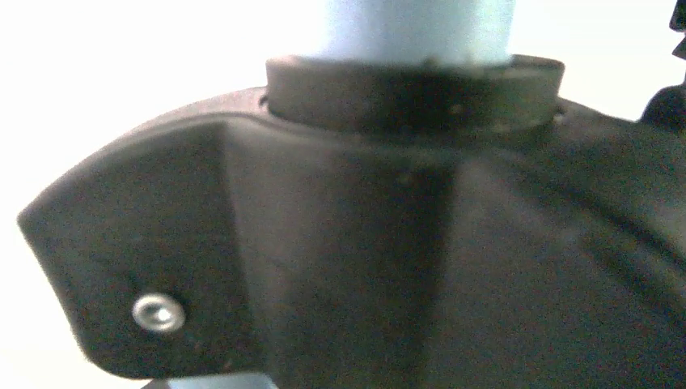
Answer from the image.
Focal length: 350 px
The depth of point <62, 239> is 2.6 inches.
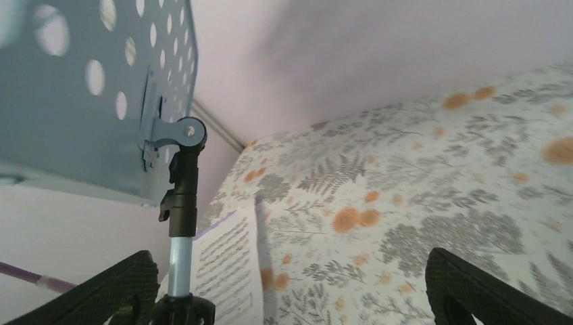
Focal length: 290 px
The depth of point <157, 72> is 9.6 inches.
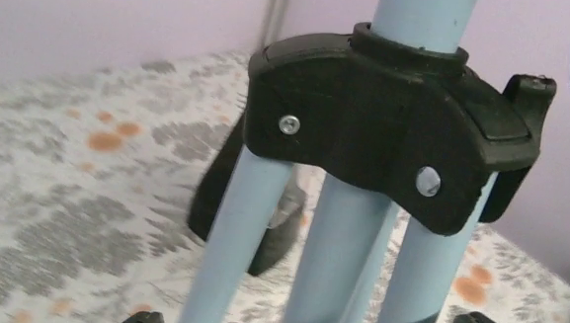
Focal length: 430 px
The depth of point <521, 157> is 3.3 inches.
